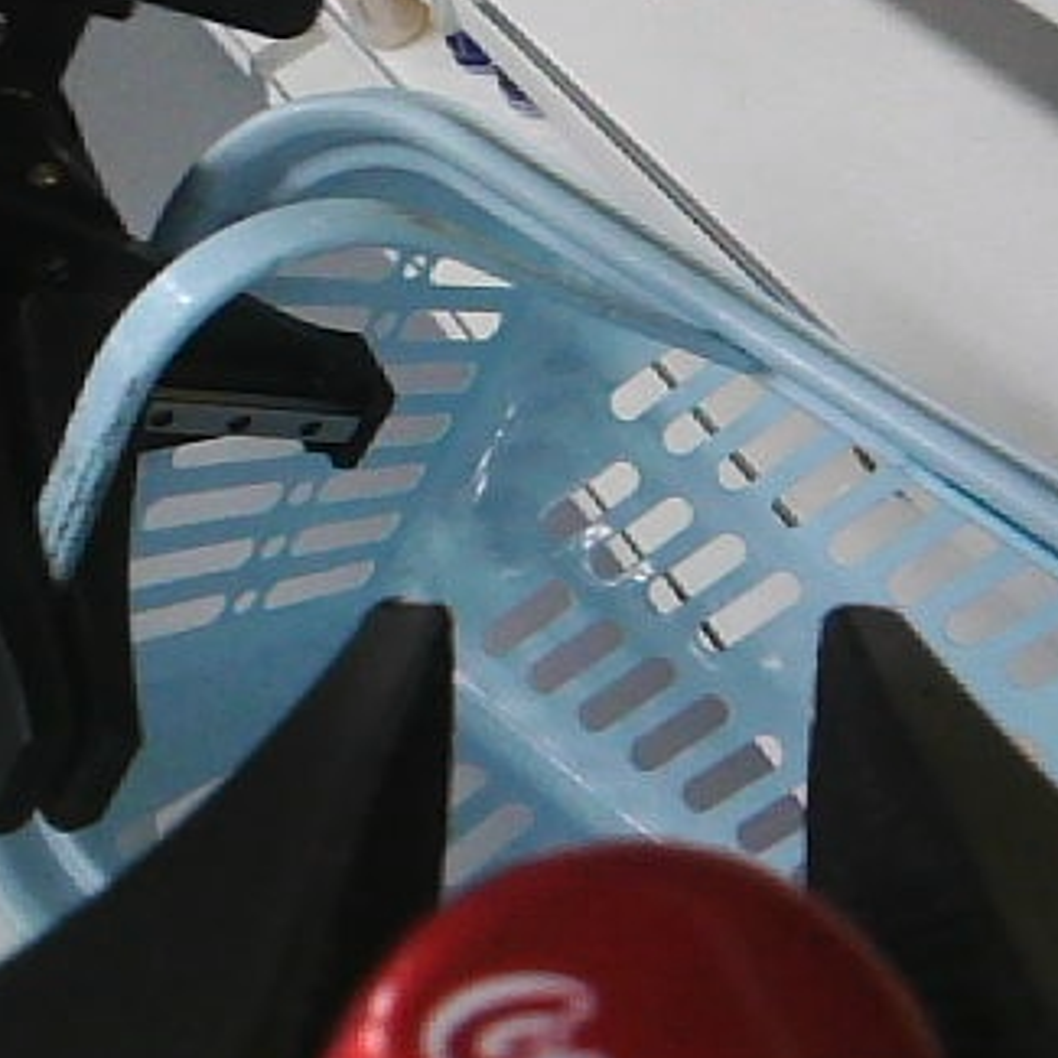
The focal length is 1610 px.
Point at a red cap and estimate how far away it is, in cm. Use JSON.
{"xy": [623, 997], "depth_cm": 7.1}
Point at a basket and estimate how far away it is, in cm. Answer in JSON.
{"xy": [629, 467], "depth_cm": 43.8}
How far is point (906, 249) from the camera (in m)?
0.650
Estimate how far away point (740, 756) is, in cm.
37.4
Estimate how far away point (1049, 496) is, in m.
0.265
